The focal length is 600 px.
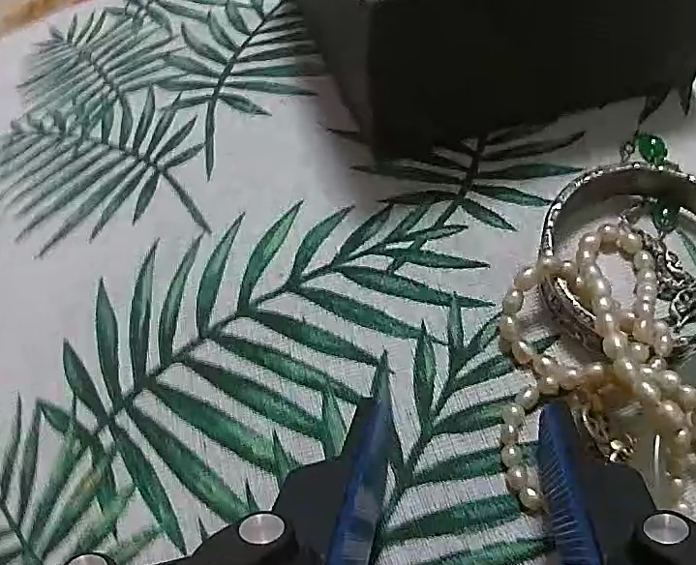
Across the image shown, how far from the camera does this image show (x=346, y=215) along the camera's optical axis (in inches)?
6.66

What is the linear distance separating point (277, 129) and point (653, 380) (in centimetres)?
14.1

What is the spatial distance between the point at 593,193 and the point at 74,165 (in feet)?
0.578

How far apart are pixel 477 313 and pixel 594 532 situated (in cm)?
7.6

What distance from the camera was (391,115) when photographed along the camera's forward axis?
163 mm

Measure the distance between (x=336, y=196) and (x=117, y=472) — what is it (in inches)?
3.84

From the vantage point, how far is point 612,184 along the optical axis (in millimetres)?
155

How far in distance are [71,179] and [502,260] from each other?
0.493ft

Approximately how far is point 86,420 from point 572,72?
0.563 feet

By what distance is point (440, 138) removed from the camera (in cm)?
17.6

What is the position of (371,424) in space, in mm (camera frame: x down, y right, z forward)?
(27, 4, 110)

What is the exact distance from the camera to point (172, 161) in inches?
7.58

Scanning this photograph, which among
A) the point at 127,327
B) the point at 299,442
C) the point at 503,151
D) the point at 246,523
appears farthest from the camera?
the point at 503,151

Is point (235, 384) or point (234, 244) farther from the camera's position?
point (234, 244)

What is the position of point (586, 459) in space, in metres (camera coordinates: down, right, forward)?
(0.031, 0.040, 0.093)

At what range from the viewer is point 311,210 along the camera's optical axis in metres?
0.172

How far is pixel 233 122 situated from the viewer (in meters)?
0.200

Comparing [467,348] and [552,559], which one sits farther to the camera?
[467,348]

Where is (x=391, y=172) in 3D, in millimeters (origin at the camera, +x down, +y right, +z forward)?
(-33, 13, 177)

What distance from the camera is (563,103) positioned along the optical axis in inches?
6.98

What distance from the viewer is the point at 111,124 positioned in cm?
21.0

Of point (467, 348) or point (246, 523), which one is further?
point (467, 348)

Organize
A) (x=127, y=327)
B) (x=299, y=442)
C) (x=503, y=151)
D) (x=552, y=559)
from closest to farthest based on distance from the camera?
(x=552, y=559), (x=299, y=442), (x=127, y=327), (x=503, y=151)
